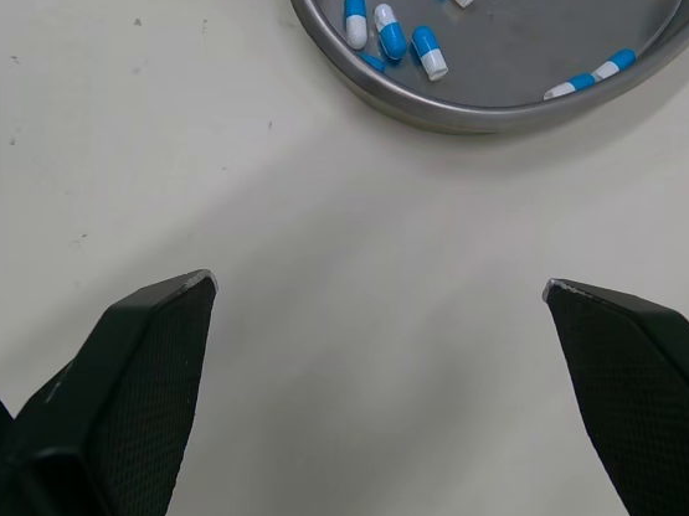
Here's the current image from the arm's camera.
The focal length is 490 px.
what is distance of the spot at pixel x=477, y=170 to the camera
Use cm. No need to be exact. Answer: around 16 cm
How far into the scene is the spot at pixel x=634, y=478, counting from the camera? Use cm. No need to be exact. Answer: around 7 cm
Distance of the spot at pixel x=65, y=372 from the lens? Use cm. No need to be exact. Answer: around 6 cm
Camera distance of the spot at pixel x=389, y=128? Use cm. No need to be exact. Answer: around 16 cm
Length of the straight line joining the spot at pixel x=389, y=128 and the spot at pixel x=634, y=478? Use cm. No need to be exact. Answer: around 12 cm
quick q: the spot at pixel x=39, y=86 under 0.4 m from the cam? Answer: yep
